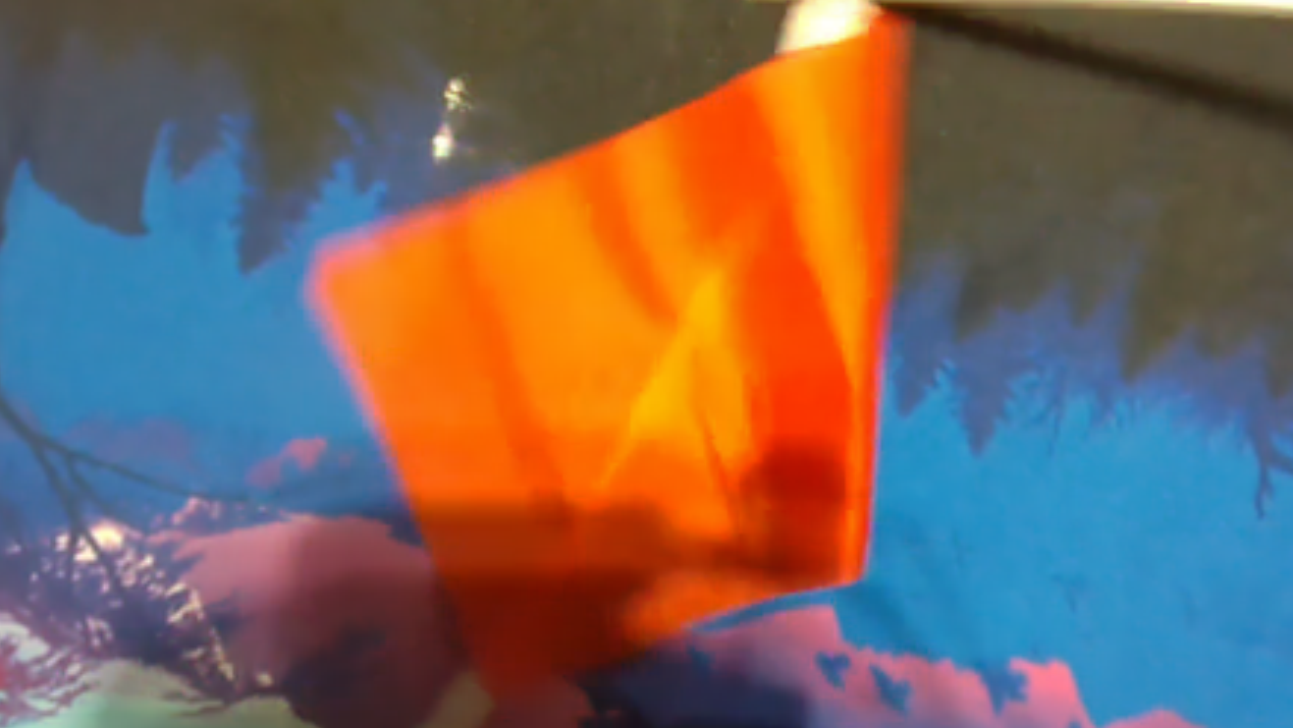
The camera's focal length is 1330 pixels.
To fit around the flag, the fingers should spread 152 mm.
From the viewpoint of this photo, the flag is 383 mm away.
